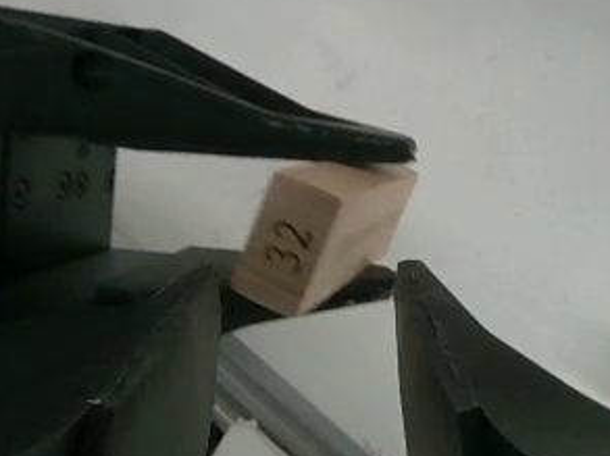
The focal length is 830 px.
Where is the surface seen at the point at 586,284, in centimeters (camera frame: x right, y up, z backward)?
(13.8, -2.7, -40.2)

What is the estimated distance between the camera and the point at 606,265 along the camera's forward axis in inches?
15.65

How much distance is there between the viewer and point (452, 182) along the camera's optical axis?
43.3 centimetres

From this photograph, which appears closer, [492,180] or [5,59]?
[5,59]

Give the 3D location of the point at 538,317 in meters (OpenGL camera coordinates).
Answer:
(0.117, -0.045, -0.413)

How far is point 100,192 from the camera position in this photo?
21.6 centimetres

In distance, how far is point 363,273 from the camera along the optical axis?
0.20m

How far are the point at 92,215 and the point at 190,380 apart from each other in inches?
4.12

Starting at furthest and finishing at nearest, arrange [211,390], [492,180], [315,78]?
1. [315,78]
2. [492,180]
3. [211,390]

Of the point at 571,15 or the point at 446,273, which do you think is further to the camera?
the point at 446,273

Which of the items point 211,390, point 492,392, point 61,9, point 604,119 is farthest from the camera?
point 61,9

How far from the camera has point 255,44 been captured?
1.606 feet

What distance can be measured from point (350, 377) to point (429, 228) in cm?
9.4

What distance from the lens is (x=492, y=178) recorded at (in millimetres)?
424

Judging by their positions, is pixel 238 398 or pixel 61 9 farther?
pixel 61 9

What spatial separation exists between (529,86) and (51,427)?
0.38 metres

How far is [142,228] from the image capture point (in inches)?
20.74

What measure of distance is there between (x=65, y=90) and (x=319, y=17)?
0.34 m

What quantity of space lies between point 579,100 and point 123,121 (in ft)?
0.99

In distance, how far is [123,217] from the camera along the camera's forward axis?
0.53m

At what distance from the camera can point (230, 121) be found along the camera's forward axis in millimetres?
168

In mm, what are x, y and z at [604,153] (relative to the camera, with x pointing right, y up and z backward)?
(148, 37, -398)

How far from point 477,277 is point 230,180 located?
6.34 inches
